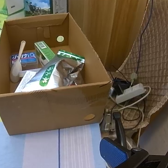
In this picture, how far from the camera is the spot at pixel (41, 66) in inches? Just the number.
Answer:
20.6
depth of the cardboard box near (51, 108)
Report lengths in inches. Just the number.
Answer:
12.4
Tell me: the spot at pixel (106, 5) or the spot at pixel (56, 154), which is nearer the camera?
Answer:
spot at pixel (56, 154)
